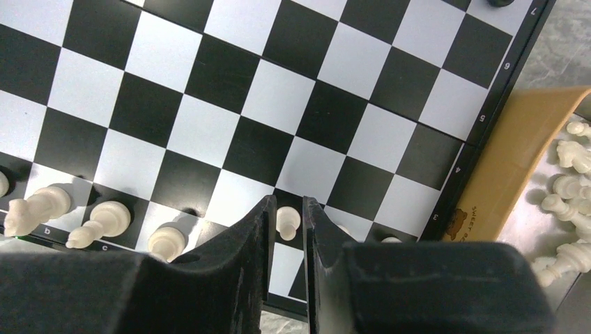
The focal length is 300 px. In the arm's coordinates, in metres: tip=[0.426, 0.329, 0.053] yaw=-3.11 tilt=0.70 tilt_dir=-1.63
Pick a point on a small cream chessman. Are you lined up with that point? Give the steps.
Small cream chessman: pixel (107, 224)
Spot straight below the gripper: (287, 190)
Gap right in the image ≈ -0.095 m
Gap up in the image ≈ -0.014 m
Image right, in the arm's axes = (cos(yaw), sin(yaw)) = (cos(-3.11), sin(-3.11)) = (-1.000, -0.032)
Image up, in the arm's axes = (-sin(yaw), cos(yaw)) = (0.032, -1.000)
Move = gap right × image right + gap up × image up = -0.095 × (-1.000, -0.032) + (-0.014) × (0.032, -1.000) = (0.095, 0.017) m
Goal = tip + move = (0.426, 0.329) + (0.095, 0.017) = (0.521, 0.346) m
Length of the move = √(0.095² + 0.017²) = 0.097 m
Lined up (within 0.02 m)? 0.097 ≥ 0.02, so no
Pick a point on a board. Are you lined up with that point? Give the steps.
Board: pixel (192, 107)
Spot straight below the gripper: (287, 190)
Gap right in the image ≈ -0.052 m
Gap up in the image ≈ 0.047 m
Image right, in the arm's axes = (cos(yaw), sin(yaw)) = (cos(-3.11), sin(-3.11)) = (-1.000, -0.032)
Image up, in the arm's axes = (-sin(yaw), cos(yaw)) = (0.032, -1.000)
Move = gap right × image right + gap up × image up = -0.052 × (-1.000, -0.032) + 0.047 × (0.032, -1.000) = (0.054, -0.045) m
Goal = tip + move = (0.426, 0.329) + (0.054, -0.045) = (0.480, 0.284) m
Length of the move = √(0.054² + (-0.045)²) = 0.070 m
Lined up (within 0.02 m)? 0.070 ≥ 0.02, so no
